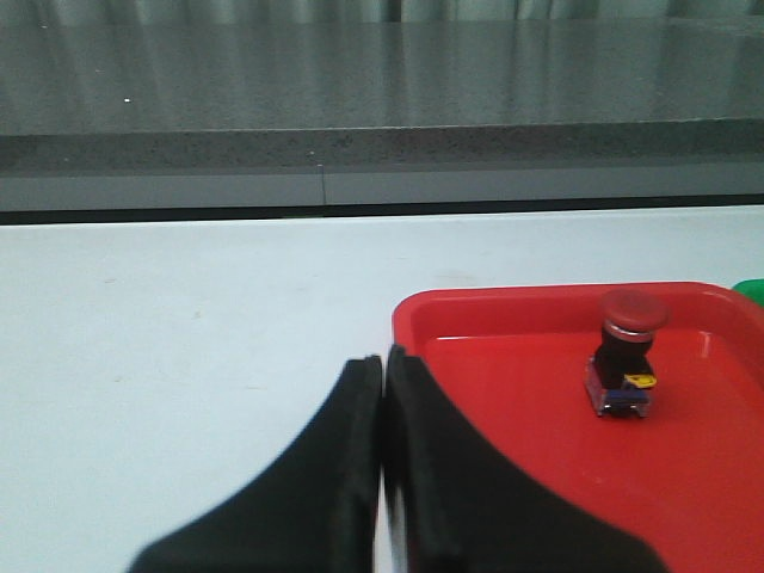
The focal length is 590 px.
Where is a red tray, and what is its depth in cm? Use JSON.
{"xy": [675, 476], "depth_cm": 33.3}
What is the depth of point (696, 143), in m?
0.583
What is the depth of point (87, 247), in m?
0.563
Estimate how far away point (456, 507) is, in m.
0.062
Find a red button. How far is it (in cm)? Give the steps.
Location: (635, 310)
Edges: (603, 310), (667, 310)
Apparent span = 667 − 603 = 64 px
Actual span ≈ 3.6 cm
Distance from the camera = focal length × actual span ÷ apparent span = 590 × 3.6 ÷ 64 = 33.2 cm
